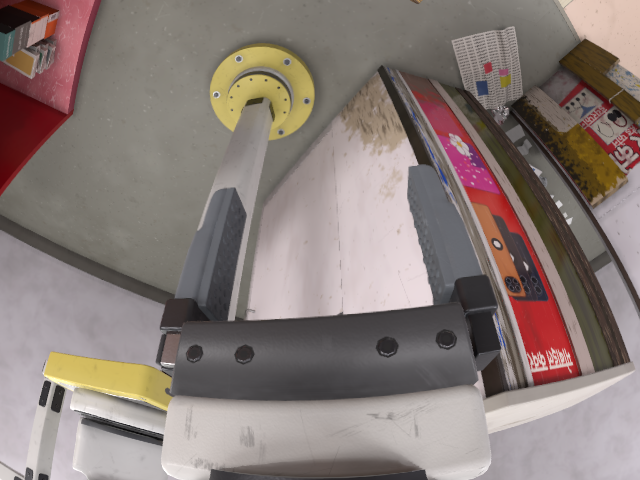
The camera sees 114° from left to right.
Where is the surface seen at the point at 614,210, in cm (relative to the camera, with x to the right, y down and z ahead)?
(79.8, -8.0, 60.8)

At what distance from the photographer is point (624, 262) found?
0.55 meters

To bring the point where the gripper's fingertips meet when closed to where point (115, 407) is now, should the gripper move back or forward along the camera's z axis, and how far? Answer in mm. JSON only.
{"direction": "forward", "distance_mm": 94}

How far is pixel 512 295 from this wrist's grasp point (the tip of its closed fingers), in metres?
0.40

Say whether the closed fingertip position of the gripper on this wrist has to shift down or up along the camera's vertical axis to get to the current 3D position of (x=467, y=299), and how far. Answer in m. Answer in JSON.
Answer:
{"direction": "down", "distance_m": 0.036}

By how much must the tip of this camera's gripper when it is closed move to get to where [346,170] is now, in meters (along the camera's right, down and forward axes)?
(0.071, -0.170, 0.733)

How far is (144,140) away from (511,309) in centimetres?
134.6

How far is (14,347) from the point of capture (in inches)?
45.84

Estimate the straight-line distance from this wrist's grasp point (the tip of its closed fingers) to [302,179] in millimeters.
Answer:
1012

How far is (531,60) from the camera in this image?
0.87m

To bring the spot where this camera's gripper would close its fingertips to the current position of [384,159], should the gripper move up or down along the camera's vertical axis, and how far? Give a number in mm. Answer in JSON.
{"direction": "up", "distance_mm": 168}

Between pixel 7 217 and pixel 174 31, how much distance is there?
182.4 cm

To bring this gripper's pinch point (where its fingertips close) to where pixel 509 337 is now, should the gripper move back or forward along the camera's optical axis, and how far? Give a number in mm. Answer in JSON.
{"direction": "forward", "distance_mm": 226}

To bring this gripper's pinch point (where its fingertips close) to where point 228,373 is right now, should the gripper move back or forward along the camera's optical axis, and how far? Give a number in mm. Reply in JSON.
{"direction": "back", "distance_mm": 64}

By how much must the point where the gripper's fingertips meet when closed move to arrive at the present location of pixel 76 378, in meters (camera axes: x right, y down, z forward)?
(-0.234, 0.153, 0.096)

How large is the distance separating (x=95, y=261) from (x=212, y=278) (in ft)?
7.35

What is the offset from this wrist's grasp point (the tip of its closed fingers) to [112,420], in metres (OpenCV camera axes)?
(-0.191, 0.185, 0.089)

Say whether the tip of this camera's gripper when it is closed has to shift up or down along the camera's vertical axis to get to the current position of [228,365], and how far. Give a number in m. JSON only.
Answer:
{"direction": "down", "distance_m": 0.048}

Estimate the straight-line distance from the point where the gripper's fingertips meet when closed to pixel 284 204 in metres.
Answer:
1.06

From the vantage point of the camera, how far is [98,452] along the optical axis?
220 mm
